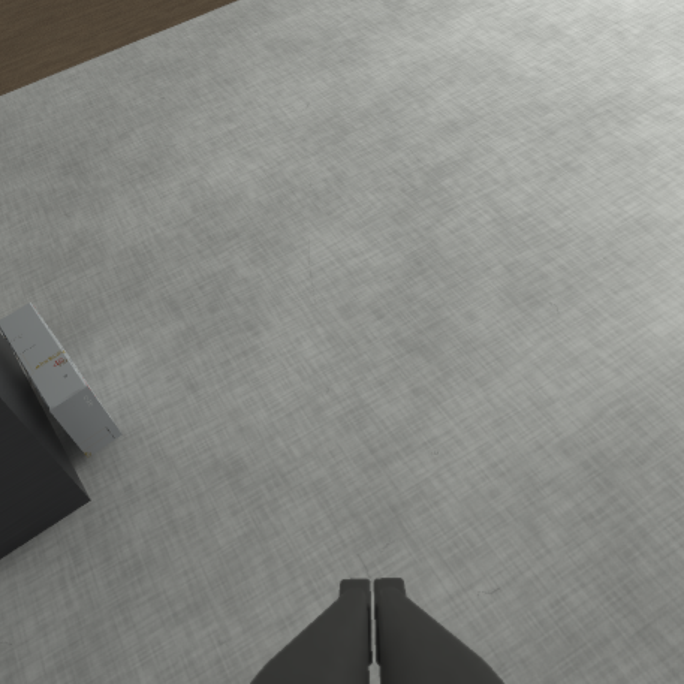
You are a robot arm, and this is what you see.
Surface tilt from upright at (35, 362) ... 90°
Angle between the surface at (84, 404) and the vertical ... 0°
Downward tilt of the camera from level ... 49°
